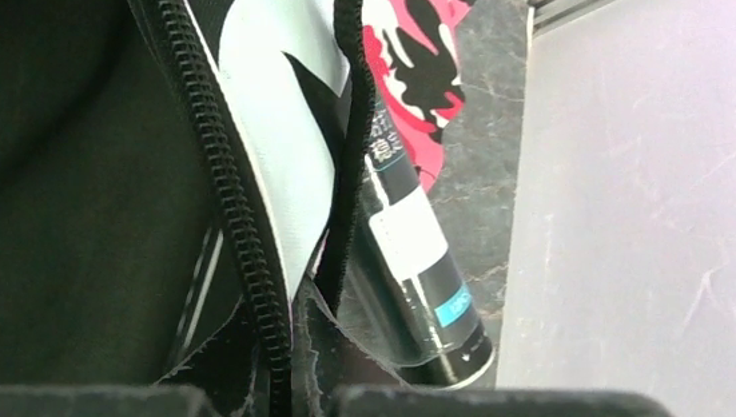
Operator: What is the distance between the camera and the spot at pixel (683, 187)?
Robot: 47.1 cm
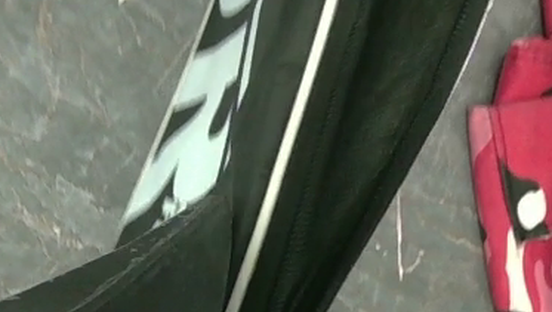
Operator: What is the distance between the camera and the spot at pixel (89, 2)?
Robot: 36.3 cm
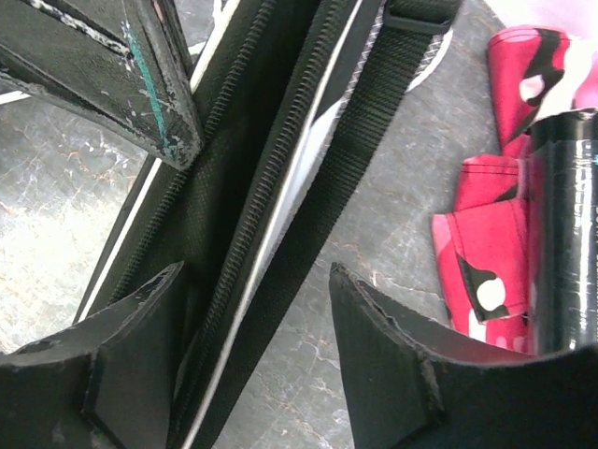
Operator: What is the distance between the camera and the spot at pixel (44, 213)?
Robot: 31.6 cm
